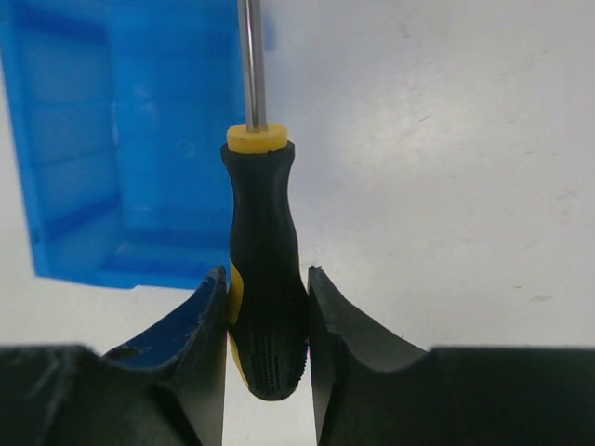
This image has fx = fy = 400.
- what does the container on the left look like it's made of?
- it looks like it's made of plastic.
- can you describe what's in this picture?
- a black gripper is holding a screwdriver with a black and yellow handle above a scuffed white surface, with an open blue bin on the left.
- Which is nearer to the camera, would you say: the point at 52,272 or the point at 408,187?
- The point at 52,272, I think.
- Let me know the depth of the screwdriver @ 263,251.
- About 4.7 inches.
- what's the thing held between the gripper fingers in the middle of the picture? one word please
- screwdriver
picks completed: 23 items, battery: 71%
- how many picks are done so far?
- 23 items
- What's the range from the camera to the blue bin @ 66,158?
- 11.1 inches or so.
